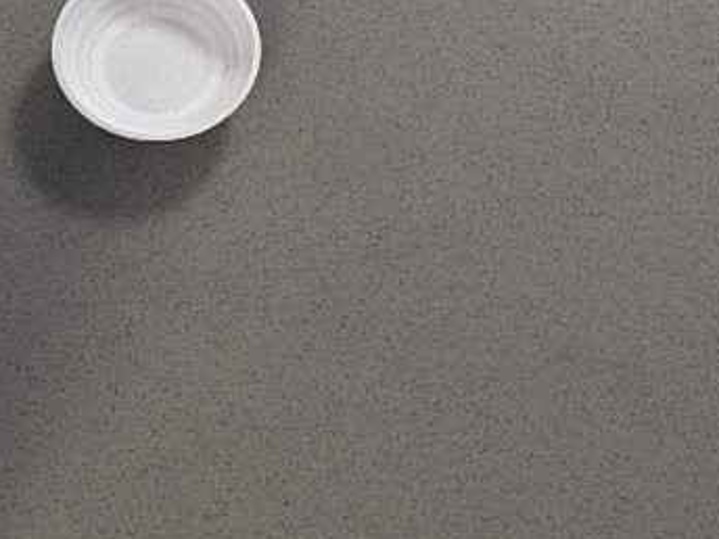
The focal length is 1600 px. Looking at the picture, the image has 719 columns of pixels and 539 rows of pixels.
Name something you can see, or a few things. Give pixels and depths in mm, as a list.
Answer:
- bowl (155,49): 766 mm

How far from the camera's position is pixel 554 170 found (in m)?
0.766

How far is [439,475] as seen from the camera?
70.9 centimetres

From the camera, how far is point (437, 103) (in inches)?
30.45

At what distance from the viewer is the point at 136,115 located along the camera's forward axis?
0.751 meters
